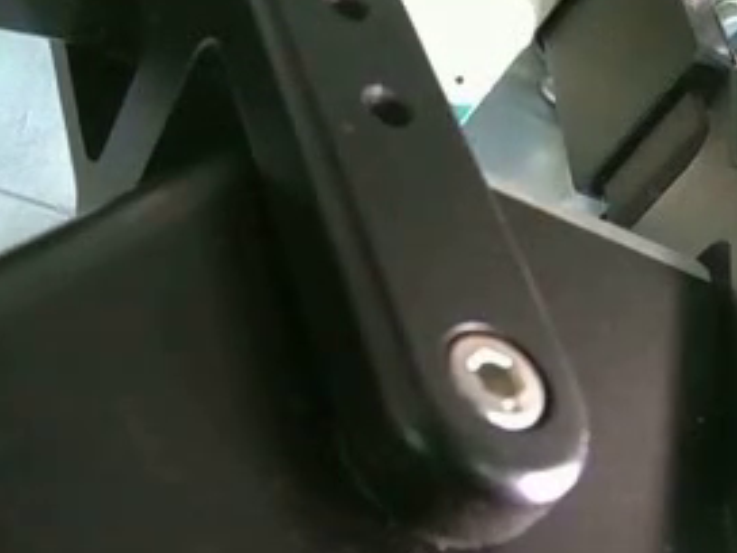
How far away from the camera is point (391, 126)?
3.60 inches

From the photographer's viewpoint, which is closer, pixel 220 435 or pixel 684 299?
pixel 220 435

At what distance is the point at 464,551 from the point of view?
0.07m

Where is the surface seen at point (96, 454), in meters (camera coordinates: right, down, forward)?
(-0.016, 0.011, 0.066)

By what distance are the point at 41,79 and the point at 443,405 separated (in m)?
0.18

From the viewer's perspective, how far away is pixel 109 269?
76 mm

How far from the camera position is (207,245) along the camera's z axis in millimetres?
82

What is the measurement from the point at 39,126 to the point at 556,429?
0.567 ft

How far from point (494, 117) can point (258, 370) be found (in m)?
0.23

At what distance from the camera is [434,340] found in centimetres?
7.2

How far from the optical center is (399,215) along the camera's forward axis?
0.08 meters

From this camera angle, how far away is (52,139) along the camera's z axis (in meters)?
0.22

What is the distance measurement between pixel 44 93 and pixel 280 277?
16.0 centimetres

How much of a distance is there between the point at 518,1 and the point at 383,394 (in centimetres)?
11.1

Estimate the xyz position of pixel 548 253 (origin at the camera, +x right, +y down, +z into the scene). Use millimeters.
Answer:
(16, -2, 97)

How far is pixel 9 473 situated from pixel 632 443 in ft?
0.16

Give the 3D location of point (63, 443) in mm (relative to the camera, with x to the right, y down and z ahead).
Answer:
(-18, 10, 65)

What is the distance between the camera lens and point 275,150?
8.6 cm

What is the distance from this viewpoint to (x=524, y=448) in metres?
0.07
